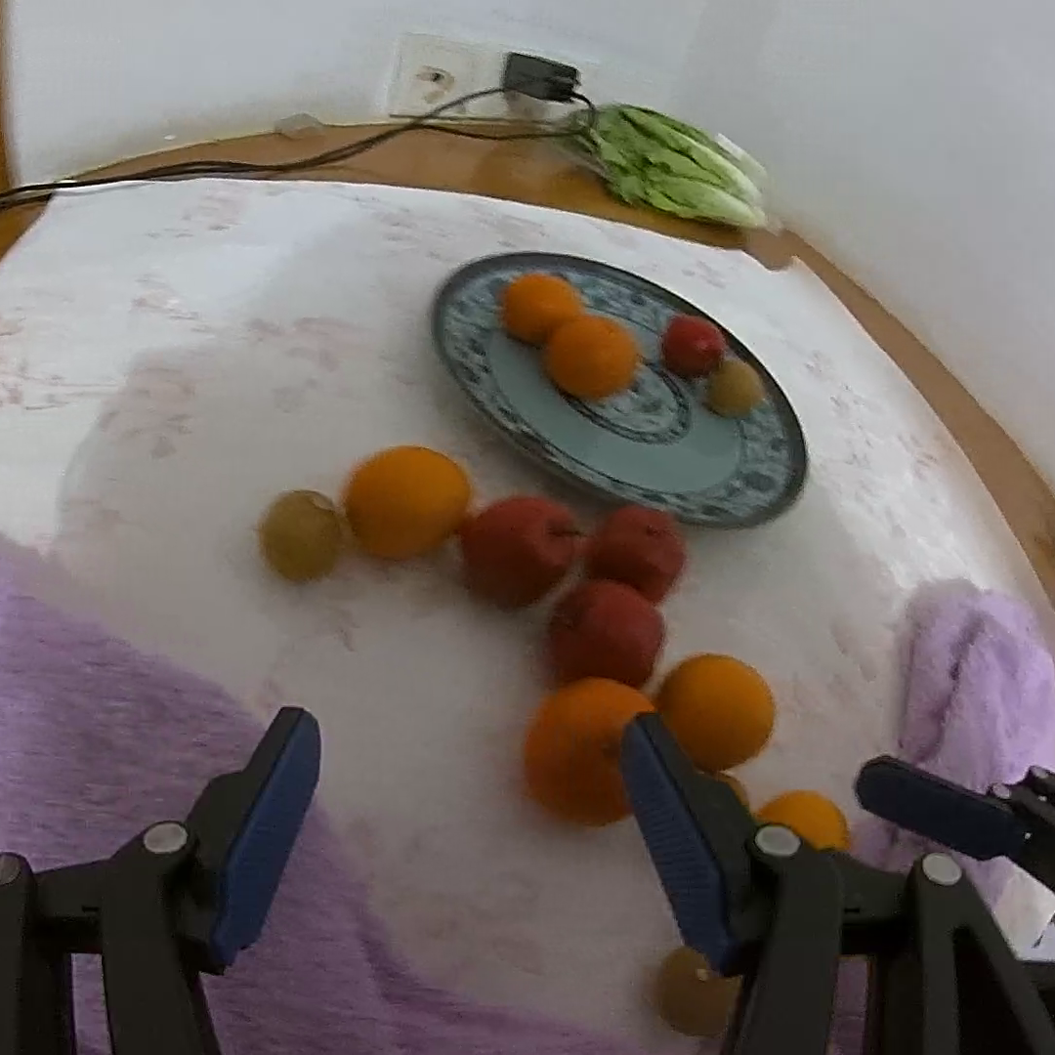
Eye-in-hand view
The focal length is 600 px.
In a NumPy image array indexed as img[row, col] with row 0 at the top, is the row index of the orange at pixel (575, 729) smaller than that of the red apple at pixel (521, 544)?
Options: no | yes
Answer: no
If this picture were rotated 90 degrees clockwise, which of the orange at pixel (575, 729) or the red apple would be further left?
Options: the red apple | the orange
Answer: the orange
